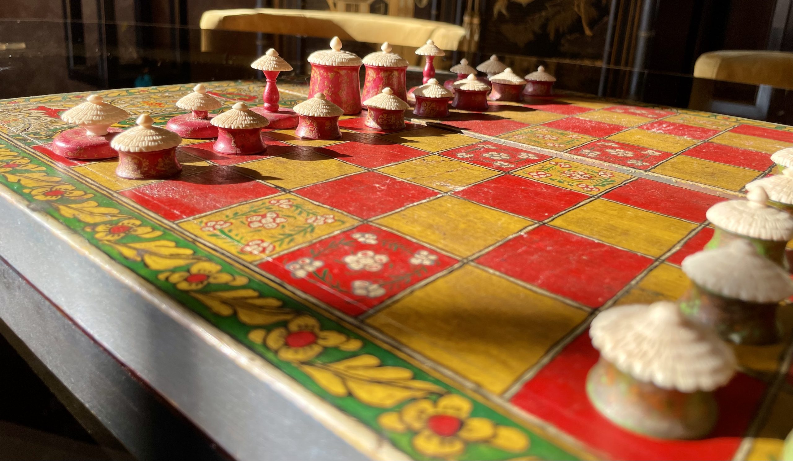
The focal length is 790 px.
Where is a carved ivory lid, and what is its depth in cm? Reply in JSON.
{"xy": [662, 347], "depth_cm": 16.8}
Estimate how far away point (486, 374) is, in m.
0.186
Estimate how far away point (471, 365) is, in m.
0.189
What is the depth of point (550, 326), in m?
0.208
